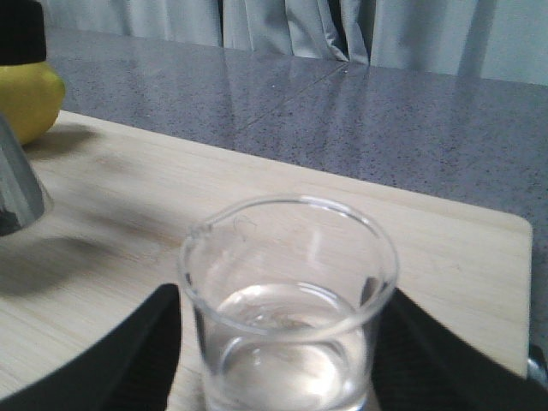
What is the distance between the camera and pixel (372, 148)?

Approx. 32.6 cm.

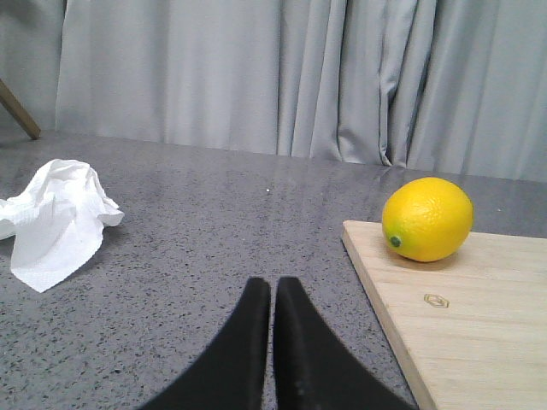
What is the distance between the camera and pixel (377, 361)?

Approx. 26.1 cm.

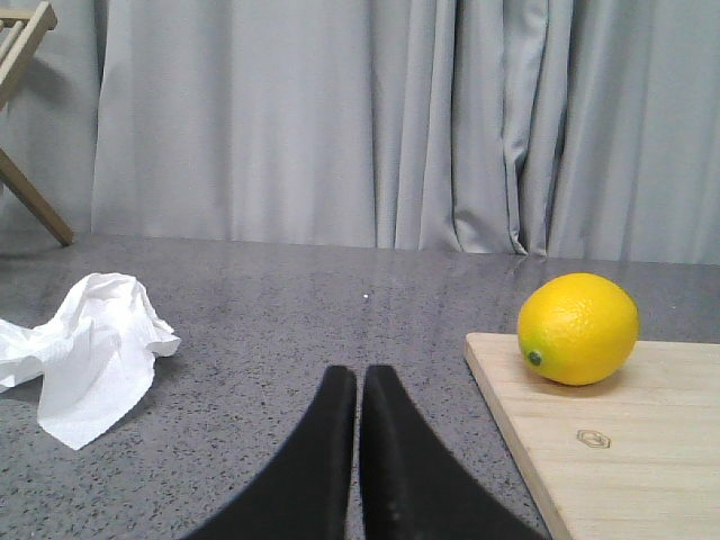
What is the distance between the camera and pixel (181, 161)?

Approx. 71.8 cm.

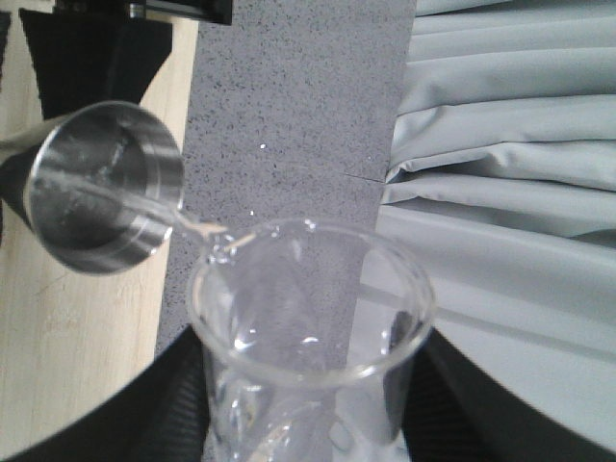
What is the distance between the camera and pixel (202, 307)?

Approx. 10.2 cm.

